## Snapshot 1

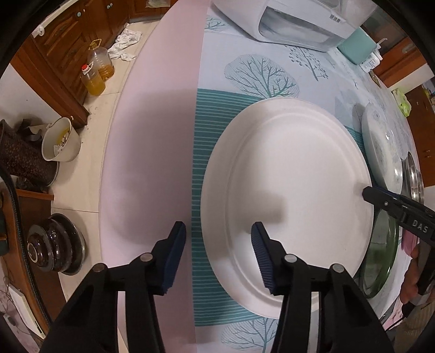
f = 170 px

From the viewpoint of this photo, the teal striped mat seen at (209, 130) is 5 inches away.
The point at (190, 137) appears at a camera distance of 5 inches.
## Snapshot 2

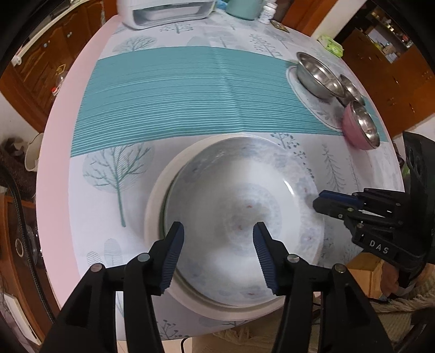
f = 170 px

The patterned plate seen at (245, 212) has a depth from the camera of 7 inches.
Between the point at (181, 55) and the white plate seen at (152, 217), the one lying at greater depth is the point at (181, 55).
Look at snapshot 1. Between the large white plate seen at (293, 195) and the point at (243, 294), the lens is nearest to the point at (243, 294).
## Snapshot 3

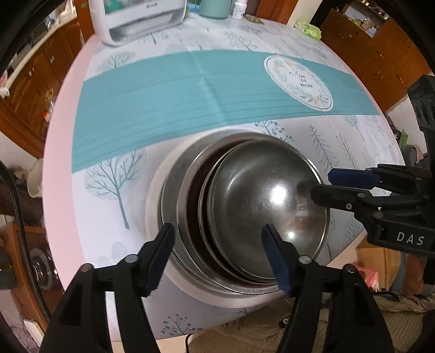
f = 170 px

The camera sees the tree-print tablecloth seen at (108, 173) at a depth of 8 inches.
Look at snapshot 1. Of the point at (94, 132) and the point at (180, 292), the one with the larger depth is the point at (94, 132).
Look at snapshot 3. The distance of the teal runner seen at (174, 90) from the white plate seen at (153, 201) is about 7 inches.
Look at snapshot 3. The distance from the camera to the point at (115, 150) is 8 inches.
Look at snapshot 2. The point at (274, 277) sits 3 inches from the camera.
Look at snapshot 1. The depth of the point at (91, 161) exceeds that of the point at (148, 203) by 24 inches.
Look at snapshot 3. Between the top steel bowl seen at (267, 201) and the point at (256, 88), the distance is 10 inches.
